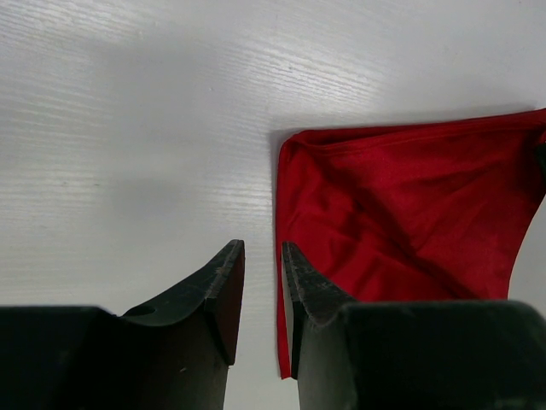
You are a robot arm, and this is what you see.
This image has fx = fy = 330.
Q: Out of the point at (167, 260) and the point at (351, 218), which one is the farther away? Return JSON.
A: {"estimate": "point at (351, 218)"}
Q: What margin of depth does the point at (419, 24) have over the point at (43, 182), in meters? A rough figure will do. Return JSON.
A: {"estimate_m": 0.04}
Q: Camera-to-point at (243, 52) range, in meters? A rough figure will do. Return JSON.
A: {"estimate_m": 0.19}
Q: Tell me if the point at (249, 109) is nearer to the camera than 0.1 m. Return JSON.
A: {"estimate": false}
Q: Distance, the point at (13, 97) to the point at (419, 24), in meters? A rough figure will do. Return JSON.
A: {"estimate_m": 0.24}
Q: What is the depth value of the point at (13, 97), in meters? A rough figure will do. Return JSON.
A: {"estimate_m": 0.16}
